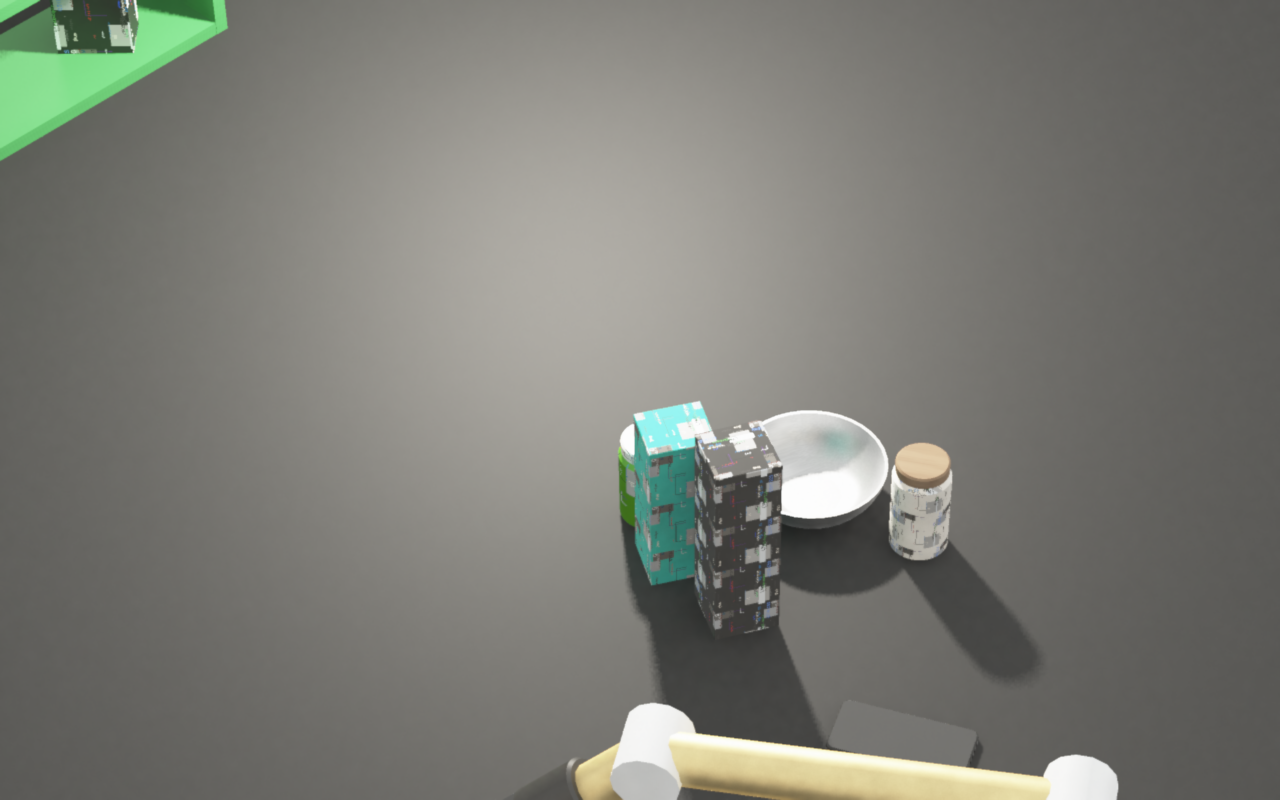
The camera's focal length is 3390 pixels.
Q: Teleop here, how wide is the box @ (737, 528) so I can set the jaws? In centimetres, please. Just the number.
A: 9
